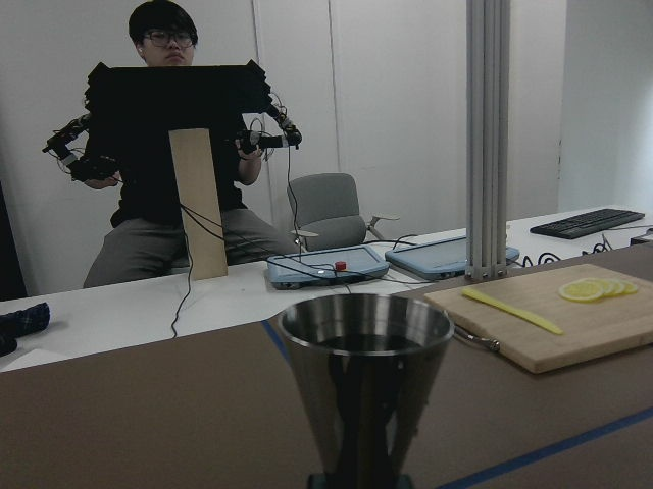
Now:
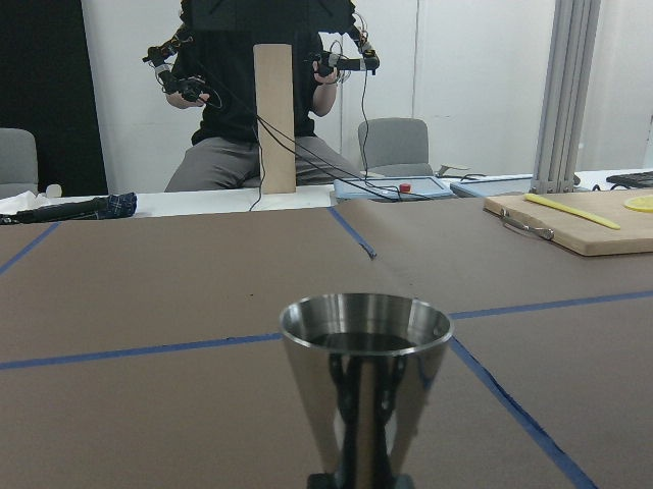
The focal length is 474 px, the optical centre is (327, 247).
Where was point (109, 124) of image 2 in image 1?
[19, 205]
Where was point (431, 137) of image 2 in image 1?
[359, 189]
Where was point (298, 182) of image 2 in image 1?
[230, 261]
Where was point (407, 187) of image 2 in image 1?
[343, 265]
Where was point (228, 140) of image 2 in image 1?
[149, 220]
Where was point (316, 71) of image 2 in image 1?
[240, 148]
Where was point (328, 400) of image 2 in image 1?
moved
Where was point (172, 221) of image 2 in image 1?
[85, 365]
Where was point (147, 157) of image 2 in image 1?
[64, 235]
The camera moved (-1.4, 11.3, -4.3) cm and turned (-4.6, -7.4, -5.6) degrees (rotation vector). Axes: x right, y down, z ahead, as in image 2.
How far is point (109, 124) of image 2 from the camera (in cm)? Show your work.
Same point in image 1: (19, 205)
Lens distortion: small
Without the rotation = (19, 205) rotated by (4.6, 7.4, 5.6) degrees = (103, 145)
Disparity in y = 145 - 124 = 21 px
Pixels from centre = 145 - 247 = -102 px
Depth = (focal length × move down - pixels from centre × move ahead) / disparity = (474 × 11.3 - (-102) × (-4.3)) / 21 = (5356.2 - 438.6) / 21 = 4917.6 / 21 = 234.2 cm
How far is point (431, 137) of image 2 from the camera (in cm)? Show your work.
Same point in image 1: (359, 189)
Lens distortion: small
Without the rotation = (359, 189) rotated by (4.6, 7.4, 5.6) degrees = (430, 155)
Disparity in y = 155 - 137 = 18 px
Pixels from centre = 155 - 247 = -92 px
Depth = (focal length × move down - pixels from centre × move ahead) / disparity = (474 × 11.3 - (-92) × (-4.3)) / 18 = (5356.2 - 395.6) / 18 = 4960.6 / 18 = 275.6 cm
